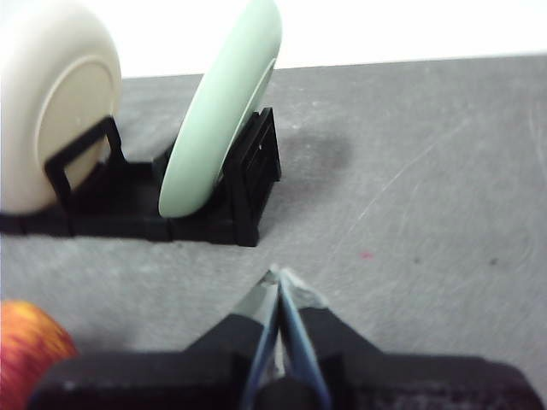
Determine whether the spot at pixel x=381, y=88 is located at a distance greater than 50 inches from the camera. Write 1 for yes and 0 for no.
0
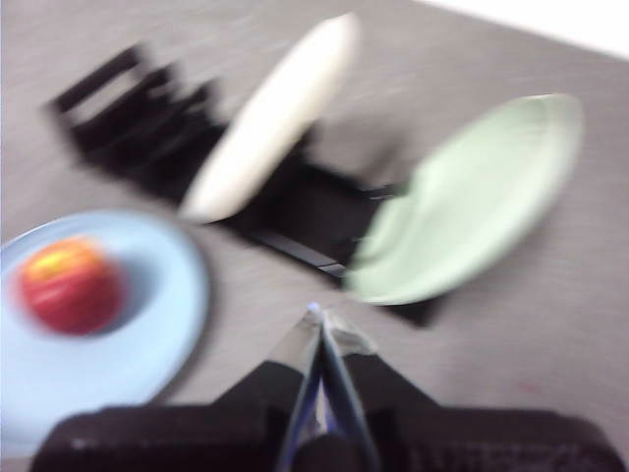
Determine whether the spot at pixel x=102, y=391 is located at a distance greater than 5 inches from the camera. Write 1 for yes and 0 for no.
1
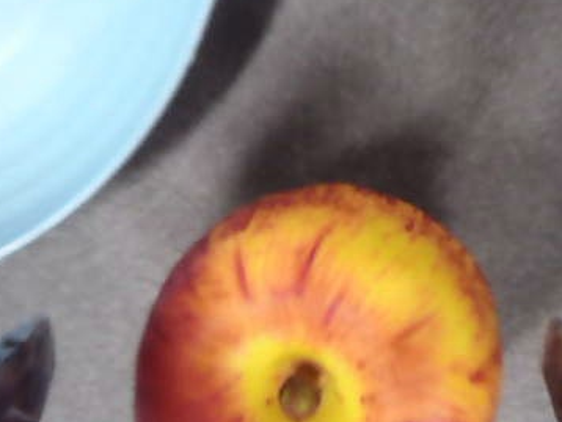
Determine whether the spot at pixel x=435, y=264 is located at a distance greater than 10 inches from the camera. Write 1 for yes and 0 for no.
0
